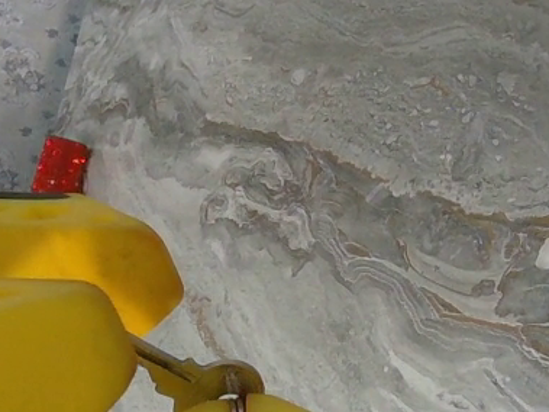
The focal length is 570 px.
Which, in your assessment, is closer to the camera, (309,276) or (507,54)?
(507,54)

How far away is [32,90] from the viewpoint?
0.626 m

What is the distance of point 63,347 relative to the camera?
0.069 metres

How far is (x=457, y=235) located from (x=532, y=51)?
81mm

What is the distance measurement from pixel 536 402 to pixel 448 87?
0.447 ft

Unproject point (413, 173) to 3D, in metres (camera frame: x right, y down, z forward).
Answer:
(0.063, -0.015, 0.266)

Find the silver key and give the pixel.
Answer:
(202, 377)

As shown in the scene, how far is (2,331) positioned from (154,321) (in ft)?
0.138

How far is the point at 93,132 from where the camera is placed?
0.520 meters

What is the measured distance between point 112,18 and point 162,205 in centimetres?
23.8

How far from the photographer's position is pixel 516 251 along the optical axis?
225 millimetres

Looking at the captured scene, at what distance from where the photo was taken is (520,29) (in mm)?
244

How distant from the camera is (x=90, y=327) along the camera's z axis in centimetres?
7.1

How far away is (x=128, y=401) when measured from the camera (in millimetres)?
391

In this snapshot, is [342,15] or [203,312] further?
[203,312]

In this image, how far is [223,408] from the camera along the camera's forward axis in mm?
85

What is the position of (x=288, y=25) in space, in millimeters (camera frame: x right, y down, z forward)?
(8, -111, 352)

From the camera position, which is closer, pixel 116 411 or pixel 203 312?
pixel 203 312
